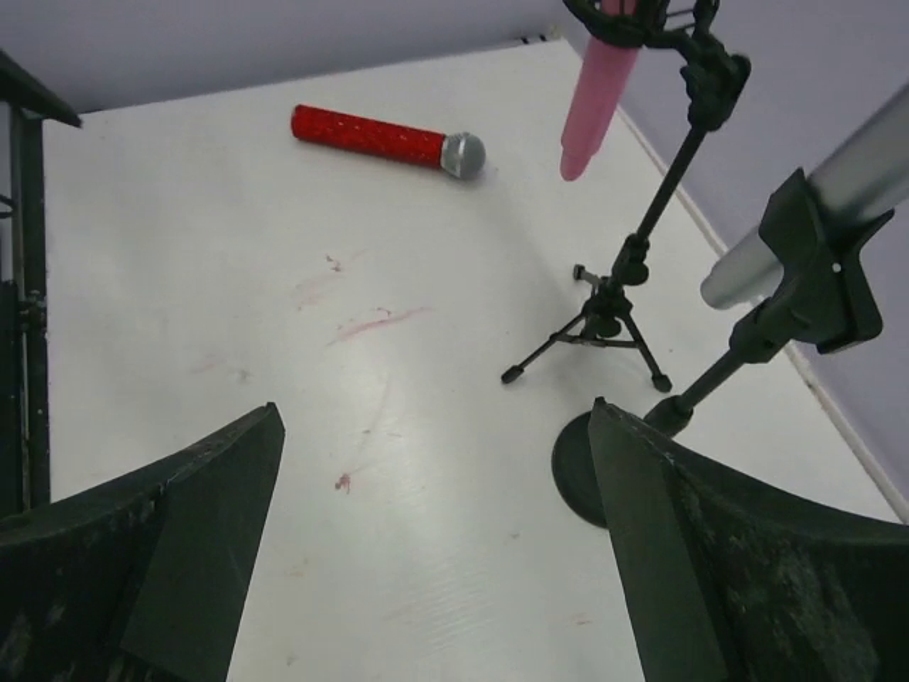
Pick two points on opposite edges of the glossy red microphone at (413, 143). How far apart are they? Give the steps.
True size ≈ 23.0 cm
Edges: (292, 114), (482, 160)
Size in pixels = √((482 - 292)² + (160 - 114)²) = 195 px
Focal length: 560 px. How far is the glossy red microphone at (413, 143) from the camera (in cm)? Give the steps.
Depth = focal length · true size / size in pixels = 560 · 23.0 / 195 = 66.1 cm
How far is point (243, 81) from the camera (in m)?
0.753
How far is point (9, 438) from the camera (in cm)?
48.2
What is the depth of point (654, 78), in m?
0.689
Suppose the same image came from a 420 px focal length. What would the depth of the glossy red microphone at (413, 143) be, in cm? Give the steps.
Depth = focal length · true size / size in pixels = 420 · 23.0 / 195 = 49.5 cm
